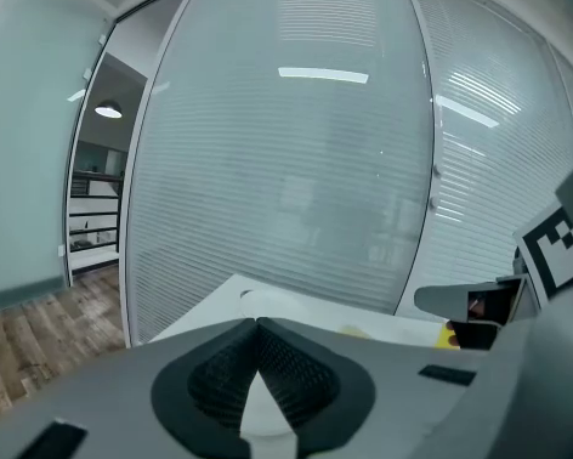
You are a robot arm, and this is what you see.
From the lens, pixel (248, 232) is about 0.56 m away.
Checking pixel (91, 279) against pixel (158, 228), the farther from the camera turns out to be pixel (91, 279).
Pixel (332, 220) appears at a camera distance of 0.53 m.
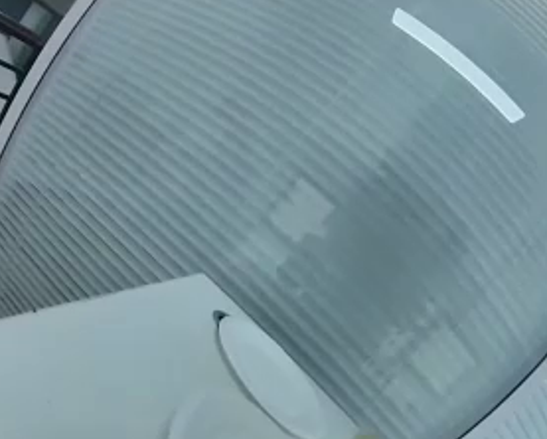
From the lens, pixel (115, 62) is about 0.53 m away.
Checking pixel (230, 269) against pixel (265, 390), the farther from the camera turns out to be pixel (230, 269).
Pixel (123, 109) appears at a camera distance of 0.52 m.
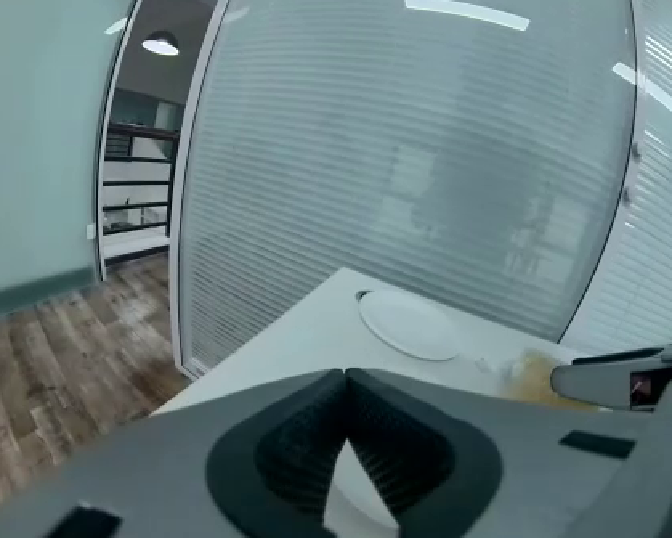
From the lens, pixel (380, 31) is about 0.37 m away.
Pixel (403, 299) appears at a camera distance of 0.39 m.
